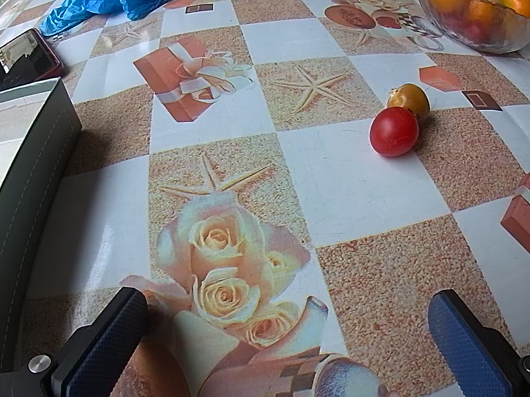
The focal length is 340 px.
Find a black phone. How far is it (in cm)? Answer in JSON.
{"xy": [26, 61], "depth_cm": 21.8}
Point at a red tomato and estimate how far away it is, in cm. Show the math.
Location: (395, 127)
Edge pixels: (394, 106), (394, 156)
Span in pixels = 156 - 106 = 50 px
Real span ≈ 2.3 cm
Depth = focal length * real span / span in pixels = 340 * 2.3 / 50 = 15.6 cm
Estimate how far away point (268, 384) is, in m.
0.097
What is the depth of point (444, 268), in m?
0.122
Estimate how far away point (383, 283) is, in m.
0.119
